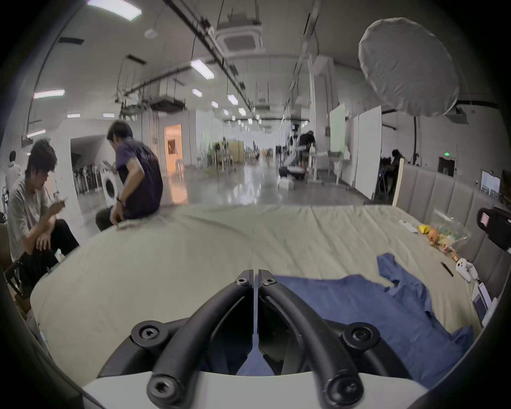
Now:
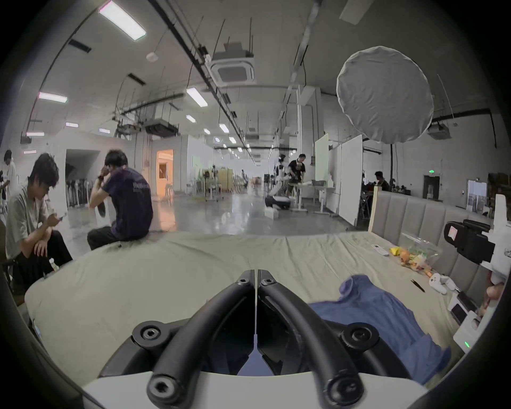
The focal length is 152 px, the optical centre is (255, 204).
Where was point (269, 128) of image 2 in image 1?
[280, 98]
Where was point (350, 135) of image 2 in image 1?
[365, 108]
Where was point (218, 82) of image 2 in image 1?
[224, 53]
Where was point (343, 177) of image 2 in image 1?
[360, 149]
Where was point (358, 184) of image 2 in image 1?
[377, 156]
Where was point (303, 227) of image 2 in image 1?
[319, 199]
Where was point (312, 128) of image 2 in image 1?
[325, 99]
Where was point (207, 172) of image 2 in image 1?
[217, 144]
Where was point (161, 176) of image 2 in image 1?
[171, 152]
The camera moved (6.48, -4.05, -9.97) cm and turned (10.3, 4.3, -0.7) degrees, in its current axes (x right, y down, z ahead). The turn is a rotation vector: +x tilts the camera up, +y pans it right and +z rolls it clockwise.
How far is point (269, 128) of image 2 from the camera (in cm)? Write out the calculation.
Match in image 1: (280, 98)
Lens distortion: too large to triangulate
Estimated depth: about 713.5 cm
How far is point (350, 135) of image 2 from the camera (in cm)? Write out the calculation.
Match in image 1: (365, 108)
Lens distortion: too large to triangulate
Estimated depth: about 595.3 cm
